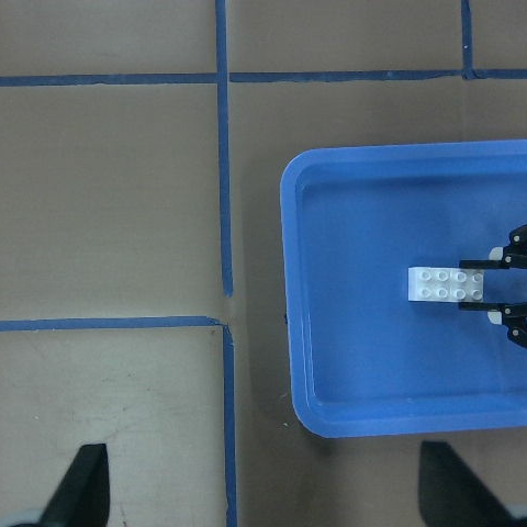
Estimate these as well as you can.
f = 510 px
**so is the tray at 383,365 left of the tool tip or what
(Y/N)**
N

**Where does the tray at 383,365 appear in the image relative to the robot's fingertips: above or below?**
above

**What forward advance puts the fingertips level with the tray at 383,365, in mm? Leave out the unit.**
328

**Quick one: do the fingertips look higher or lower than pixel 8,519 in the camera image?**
higher

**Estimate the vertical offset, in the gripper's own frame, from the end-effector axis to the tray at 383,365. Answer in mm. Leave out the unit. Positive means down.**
75

